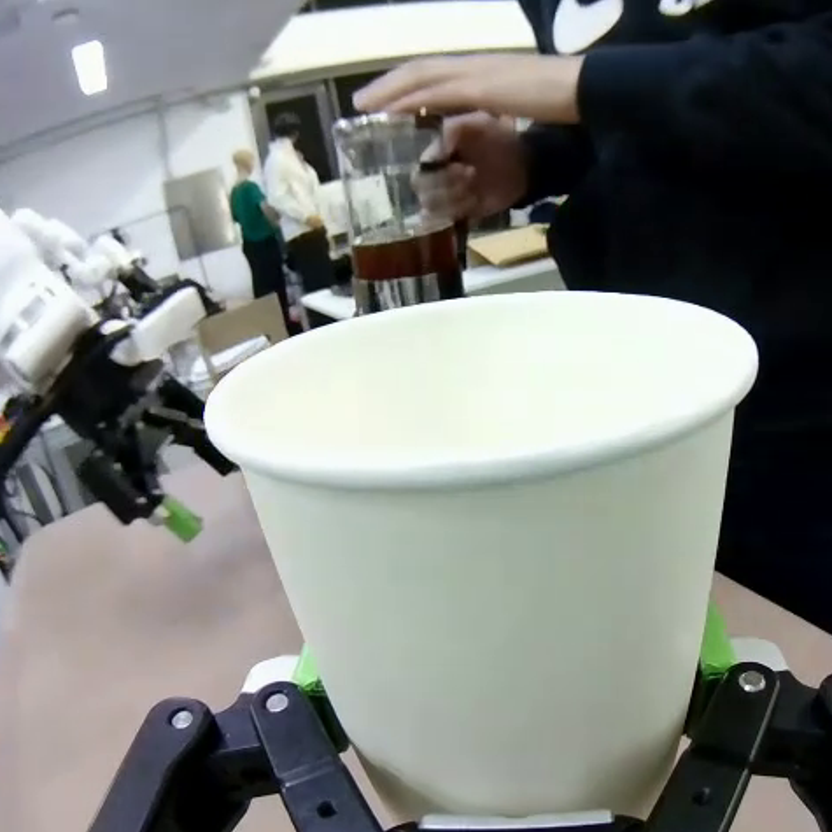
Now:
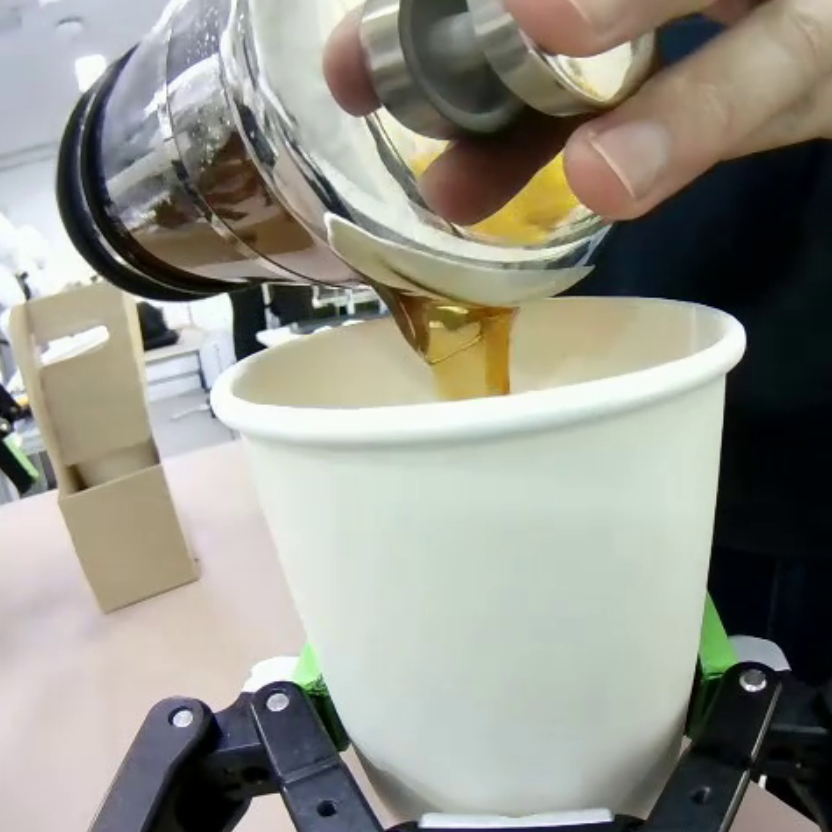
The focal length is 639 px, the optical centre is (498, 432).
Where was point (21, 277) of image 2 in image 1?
[63, 269]
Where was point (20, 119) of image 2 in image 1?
[19, 112]
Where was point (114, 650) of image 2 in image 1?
hidden
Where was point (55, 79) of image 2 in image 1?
[53, 69]
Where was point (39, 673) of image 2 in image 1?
[263, 613]
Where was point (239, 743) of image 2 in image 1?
on the gripper
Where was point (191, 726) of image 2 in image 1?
on the gripper
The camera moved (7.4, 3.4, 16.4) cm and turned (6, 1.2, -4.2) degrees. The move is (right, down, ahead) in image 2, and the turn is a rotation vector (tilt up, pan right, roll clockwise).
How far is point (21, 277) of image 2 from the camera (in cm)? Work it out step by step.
Same point in image 1: (63, 269)
Lens distortion: too large to triangulate
Estimated depth ~ 165.8 cm
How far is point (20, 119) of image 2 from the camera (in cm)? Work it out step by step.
Same point in image 1: (19, 112)
Lens distortion: too large to triangulate
Estimated depth ~ 347.3 cm
